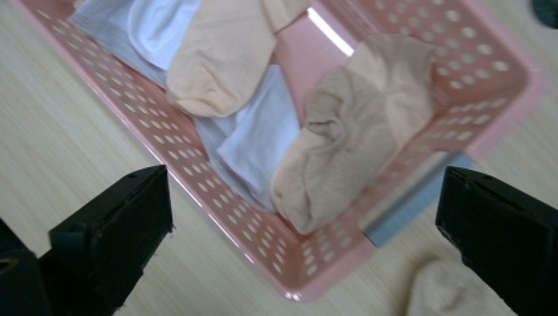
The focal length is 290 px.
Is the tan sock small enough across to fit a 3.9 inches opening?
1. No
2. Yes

2. Yes

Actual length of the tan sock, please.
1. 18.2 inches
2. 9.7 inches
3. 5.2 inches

3. 5.2 inches

